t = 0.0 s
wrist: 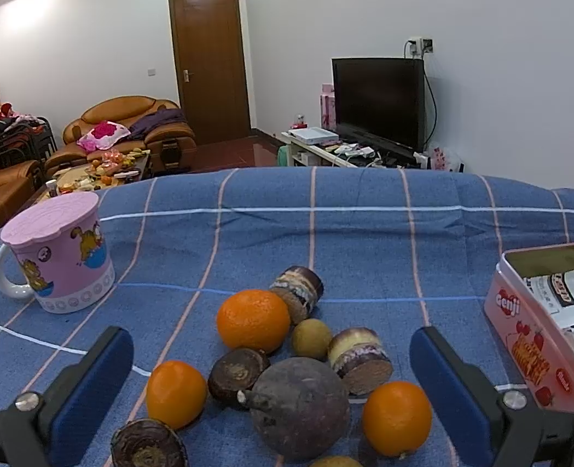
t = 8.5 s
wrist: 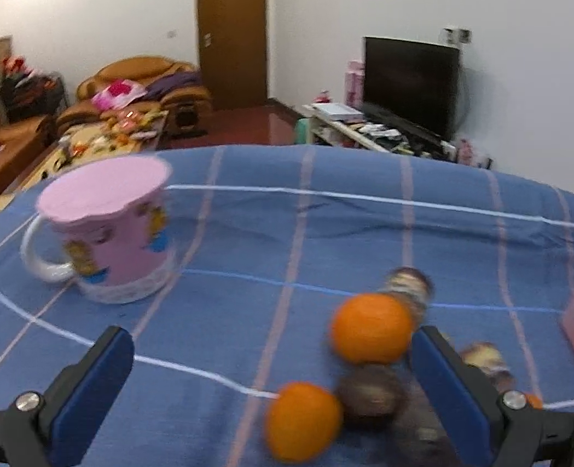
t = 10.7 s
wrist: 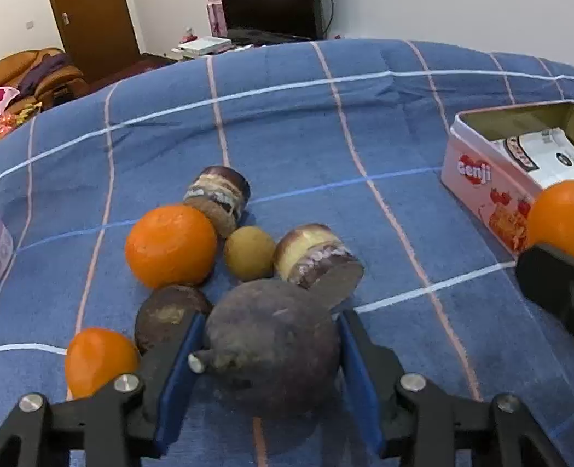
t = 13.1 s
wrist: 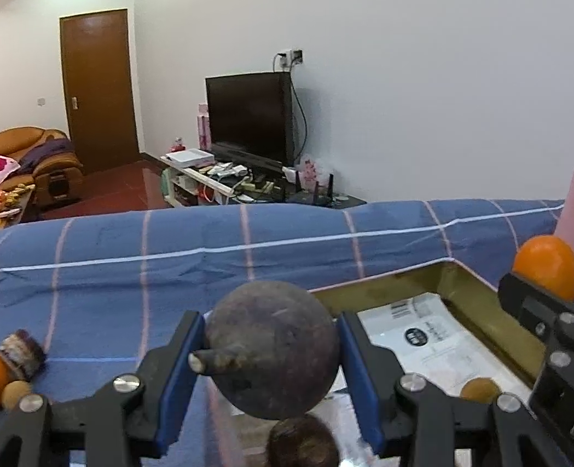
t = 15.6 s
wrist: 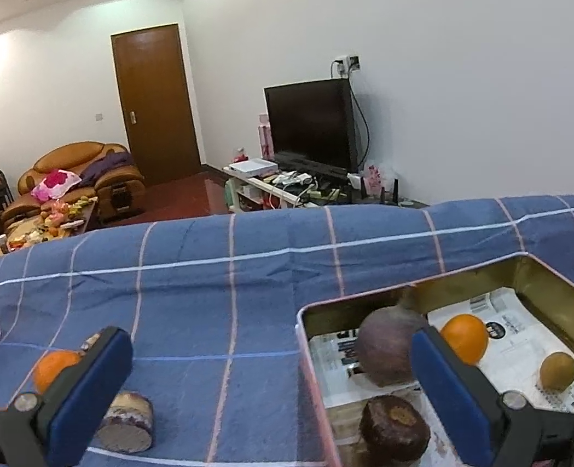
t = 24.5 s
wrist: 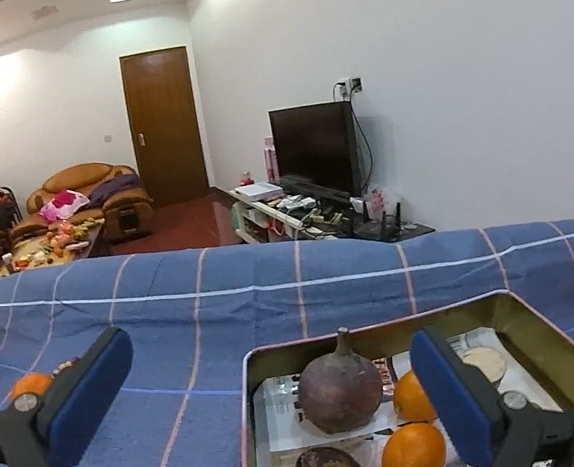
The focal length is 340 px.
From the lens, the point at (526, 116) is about 810 mm away.
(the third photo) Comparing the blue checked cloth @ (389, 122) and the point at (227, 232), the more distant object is the blue checked cloth @ (389, 122).
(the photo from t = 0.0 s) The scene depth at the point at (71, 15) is 2791 mm.
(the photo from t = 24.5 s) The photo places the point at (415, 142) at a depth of 1289 mm.
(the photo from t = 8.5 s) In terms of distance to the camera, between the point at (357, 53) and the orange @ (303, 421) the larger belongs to the point at (357, 53).
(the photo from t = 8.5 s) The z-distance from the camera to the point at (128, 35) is 3126 mm.
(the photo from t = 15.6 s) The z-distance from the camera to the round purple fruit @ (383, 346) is 178 mm.
